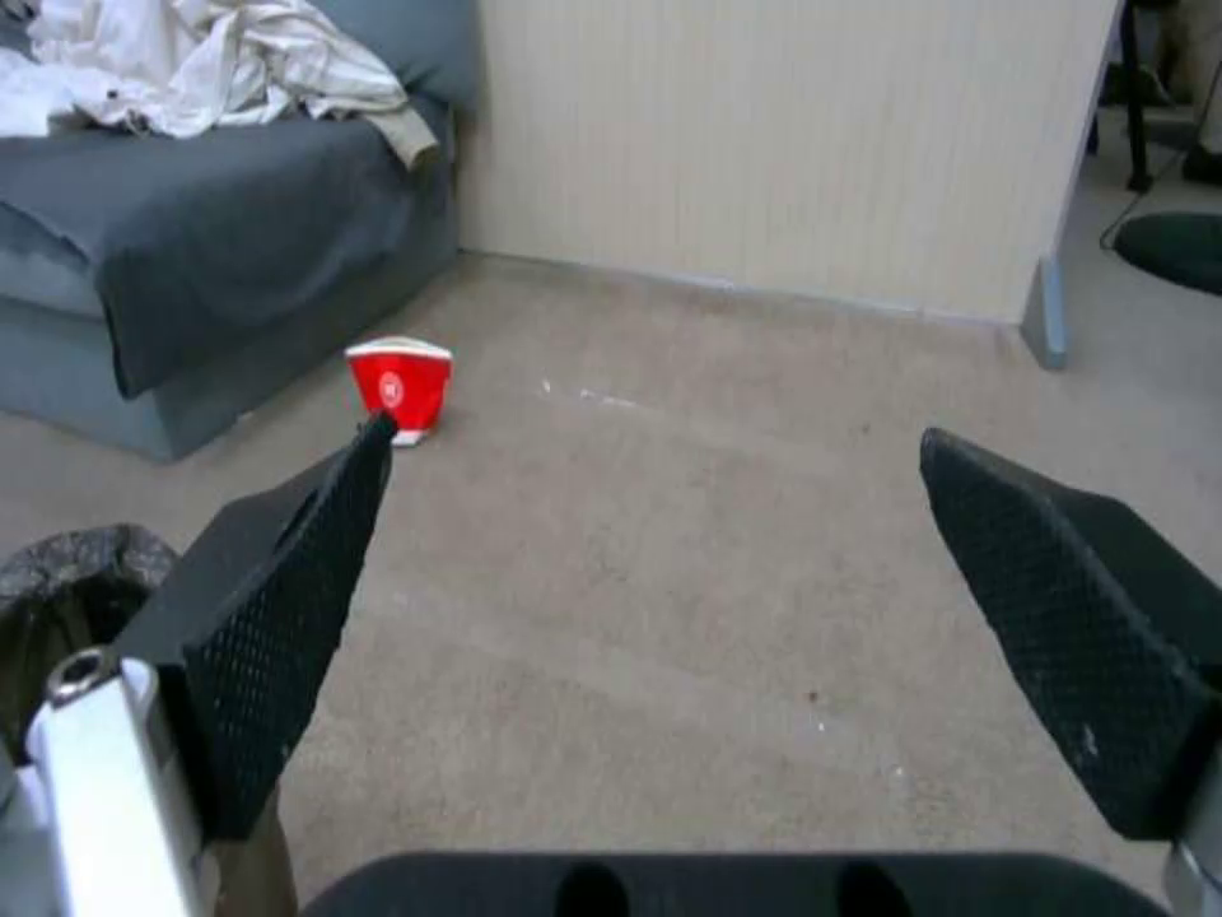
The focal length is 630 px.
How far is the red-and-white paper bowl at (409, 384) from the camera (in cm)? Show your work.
True size ≈ 13.7 cm
Opposite edges: (363, 402), (452, 368)
Size in pixels = sqrt((452 - 363)^2 + (402 - 368)^2) = 95 px
Distance from the camera = focal length * true size / size in pixels = 630 * 13.7 / 95 = 90.9 cm
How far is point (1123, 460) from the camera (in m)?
0.847
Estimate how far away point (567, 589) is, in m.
0.690
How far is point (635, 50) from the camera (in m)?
1.170
